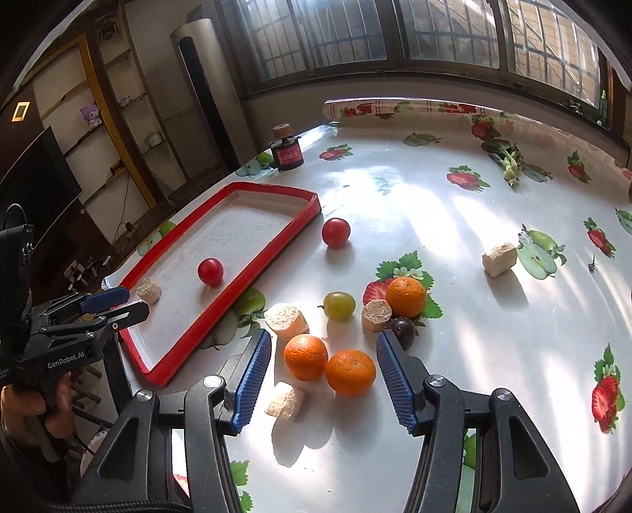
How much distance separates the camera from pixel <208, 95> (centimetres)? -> 134.3 cm
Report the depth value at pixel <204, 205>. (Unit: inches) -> 15.0 in
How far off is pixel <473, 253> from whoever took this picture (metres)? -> 0.229 m
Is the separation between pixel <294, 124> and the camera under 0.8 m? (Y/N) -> N
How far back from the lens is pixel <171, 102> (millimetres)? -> 1326 mm
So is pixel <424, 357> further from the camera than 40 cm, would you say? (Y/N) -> N
